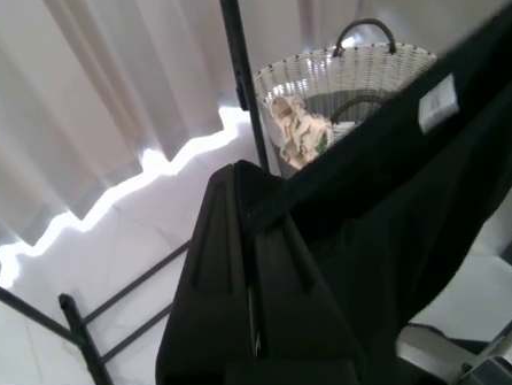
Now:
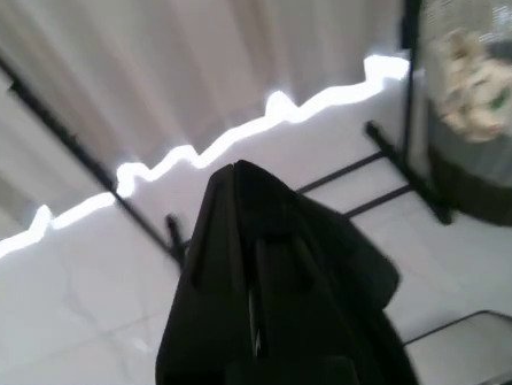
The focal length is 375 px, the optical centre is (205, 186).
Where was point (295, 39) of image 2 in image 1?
[156, 103]
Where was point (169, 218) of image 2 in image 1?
[61, 299]
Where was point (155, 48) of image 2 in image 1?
[18, 126]
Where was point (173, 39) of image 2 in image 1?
[36, 116]
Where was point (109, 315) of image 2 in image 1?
out of view
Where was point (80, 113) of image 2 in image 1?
out of view
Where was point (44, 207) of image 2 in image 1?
out of view
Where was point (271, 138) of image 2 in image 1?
[152, 193]
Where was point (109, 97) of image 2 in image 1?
out of view
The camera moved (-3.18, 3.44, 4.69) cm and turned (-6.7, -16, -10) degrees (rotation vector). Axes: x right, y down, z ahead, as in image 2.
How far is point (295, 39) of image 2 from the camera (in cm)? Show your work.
Same point in image 1: (156, 103)
Lens distortion: small
With the camera's turn undone = (156, 103) rotated by (6.7, 16, 10) degrees = (281, 56)
Parallax in y = 56 - 39 = 17 px
Pixels from centre = 56 - 186 = -130 px
Depth = (focal length * move down - pixels from centre * move ahead) / parallax = (375 * 3.44 - (-130) * 4.69) / 17 = (1290 - (-609.7)) / 17 = 1899.7 / 17 = 111.7 cm
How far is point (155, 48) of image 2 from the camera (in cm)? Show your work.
Same point in image 1: (18, 126)
Lens distortion: small
With the camera's turn undone = (18, 126) rotated by (6.7, 16, 10) degrees = (147, 66)
Parallax in y = 66 - 48 = 18 px
Pixels from centre = 66 - 186 = -120 px
Depth = (focal length * move down - pixels from centre * move ahead) / parallax = (375 * 3.44 - (-120) * 4.69) / 18 = (1290 - (-562.8)) / 18 = 1852.8 / 18 = 102.9 cm
